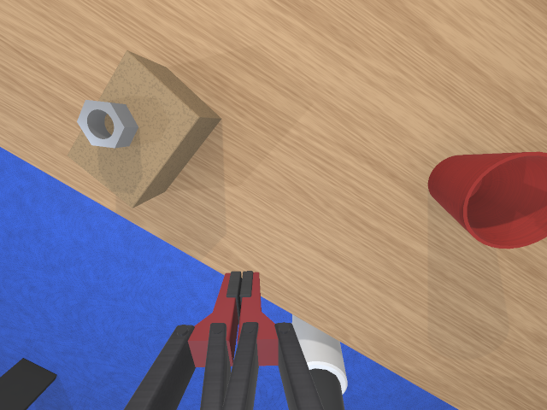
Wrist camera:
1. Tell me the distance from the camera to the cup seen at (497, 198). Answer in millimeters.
259
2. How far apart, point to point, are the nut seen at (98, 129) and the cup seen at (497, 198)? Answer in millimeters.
408
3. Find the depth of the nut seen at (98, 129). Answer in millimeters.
227
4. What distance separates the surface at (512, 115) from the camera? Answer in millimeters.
259
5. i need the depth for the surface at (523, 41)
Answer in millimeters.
238
